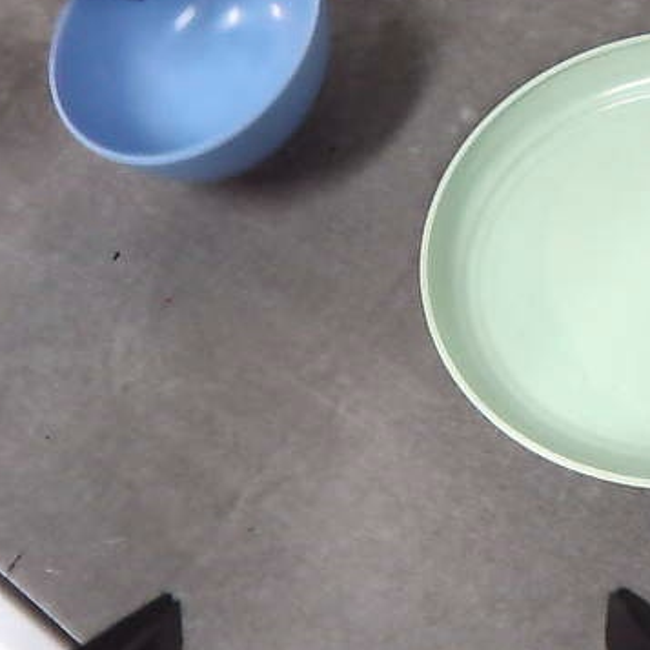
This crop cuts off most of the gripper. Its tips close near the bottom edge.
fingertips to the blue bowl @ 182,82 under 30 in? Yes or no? Yes
